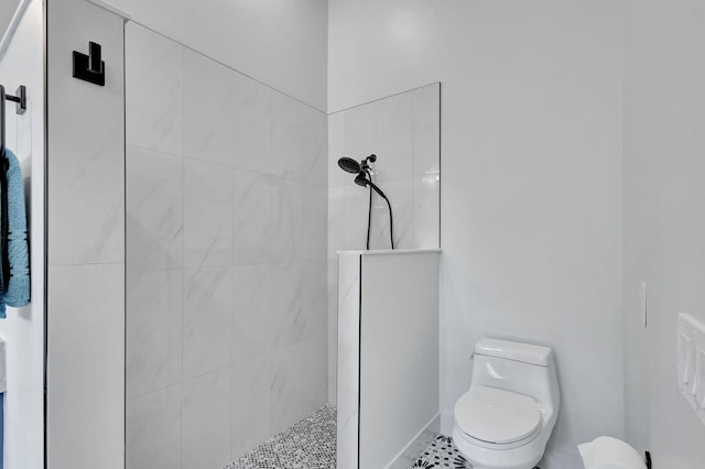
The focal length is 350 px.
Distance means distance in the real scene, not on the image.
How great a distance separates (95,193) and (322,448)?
186 centimetres

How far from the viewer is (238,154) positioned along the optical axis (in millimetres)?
2025

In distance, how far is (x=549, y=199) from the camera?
1868 millimetres

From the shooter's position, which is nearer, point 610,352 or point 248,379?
point 610,352

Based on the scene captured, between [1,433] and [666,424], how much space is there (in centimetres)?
192

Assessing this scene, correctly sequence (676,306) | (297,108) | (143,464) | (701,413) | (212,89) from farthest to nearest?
(297,108), (212,89), (143,464), (676,306), (701,413)

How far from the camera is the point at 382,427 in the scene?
1.73 m

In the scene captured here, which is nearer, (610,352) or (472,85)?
(610,352)

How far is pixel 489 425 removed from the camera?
1508 millimetres

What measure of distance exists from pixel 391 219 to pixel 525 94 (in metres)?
1.07

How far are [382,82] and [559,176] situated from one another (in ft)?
4.29

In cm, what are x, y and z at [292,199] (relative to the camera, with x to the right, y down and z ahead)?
(-41, -23, 238)

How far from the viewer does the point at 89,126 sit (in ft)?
2.95

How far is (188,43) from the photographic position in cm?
180

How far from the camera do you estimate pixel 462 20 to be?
2141mm

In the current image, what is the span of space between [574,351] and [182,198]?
2.13 m

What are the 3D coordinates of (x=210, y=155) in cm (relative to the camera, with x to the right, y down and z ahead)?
(-76, -42, 188)

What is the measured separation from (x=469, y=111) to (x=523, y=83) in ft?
1.02

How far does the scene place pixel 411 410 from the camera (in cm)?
195

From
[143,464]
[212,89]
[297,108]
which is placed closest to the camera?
[143,464]

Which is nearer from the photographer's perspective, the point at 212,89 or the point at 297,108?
the point at 212,89

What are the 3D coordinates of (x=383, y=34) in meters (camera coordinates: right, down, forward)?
(0.22, -1.39, 2.45)

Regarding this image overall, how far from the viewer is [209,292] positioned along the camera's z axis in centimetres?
187
